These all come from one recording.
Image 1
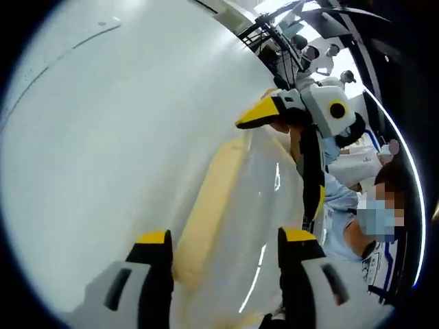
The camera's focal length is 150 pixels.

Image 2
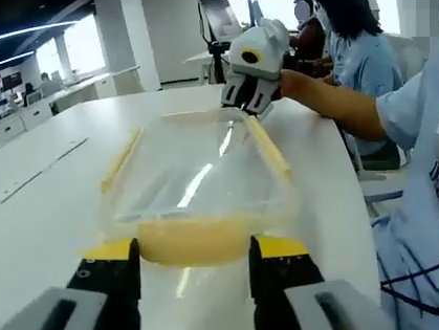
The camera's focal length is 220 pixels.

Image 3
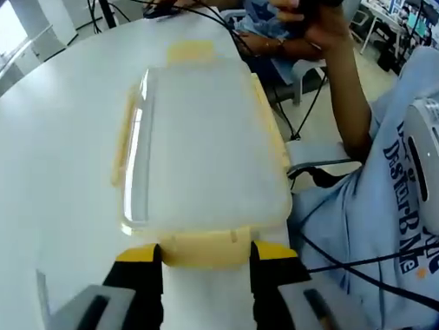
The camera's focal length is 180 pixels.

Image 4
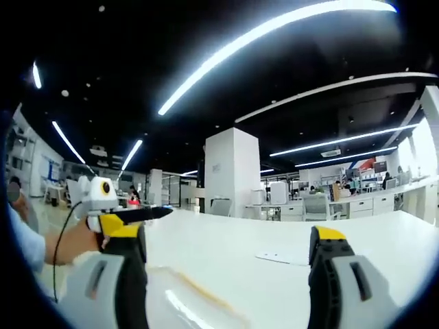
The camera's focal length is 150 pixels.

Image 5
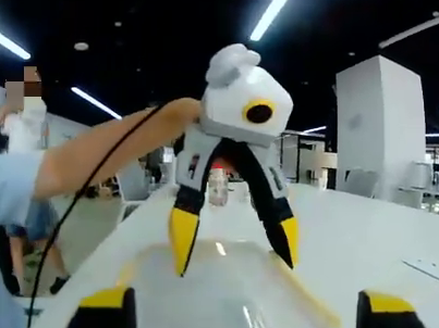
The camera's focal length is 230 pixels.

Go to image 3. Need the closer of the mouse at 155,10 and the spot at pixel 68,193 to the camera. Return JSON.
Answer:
{"value": "spot at pixel 68,193"}
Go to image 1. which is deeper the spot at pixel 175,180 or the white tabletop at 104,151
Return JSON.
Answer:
{"value": "spot at pixel 175,180"}
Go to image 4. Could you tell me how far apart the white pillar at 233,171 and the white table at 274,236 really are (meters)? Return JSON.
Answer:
{"value_m": 2.627}
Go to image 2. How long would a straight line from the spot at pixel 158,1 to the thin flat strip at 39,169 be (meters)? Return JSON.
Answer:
{"value_m": 5.015}
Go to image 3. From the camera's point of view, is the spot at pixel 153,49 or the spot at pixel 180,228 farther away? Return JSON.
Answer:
{"value": "spot at pixel 153,49"}
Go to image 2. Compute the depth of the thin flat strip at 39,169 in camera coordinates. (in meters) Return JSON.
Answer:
{"value_m": 0.373}
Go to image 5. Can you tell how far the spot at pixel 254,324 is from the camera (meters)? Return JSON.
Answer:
{"value_m": 0.193}
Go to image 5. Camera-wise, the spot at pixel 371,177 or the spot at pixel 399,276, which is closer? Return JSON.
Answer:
{"value": "spot at pixel 399,276"}
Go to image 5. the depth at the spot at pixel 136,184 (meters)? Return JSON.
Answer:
{"value_m": 1.587}
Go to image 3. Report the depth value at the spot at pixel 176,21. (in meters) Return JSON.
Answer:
{"value_m": 0.304}
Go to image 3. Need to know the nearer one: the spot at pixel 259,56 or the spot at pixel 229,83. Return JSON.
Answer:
{"value": "spot at pixel 229,83"}
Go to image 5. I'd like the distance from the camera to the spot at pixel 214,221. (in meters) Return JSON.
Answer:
{"value_m": 0.645}
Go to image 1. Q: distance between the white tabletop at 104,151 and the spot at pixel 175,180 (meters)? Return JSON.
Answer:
{"value_m": 0.088}
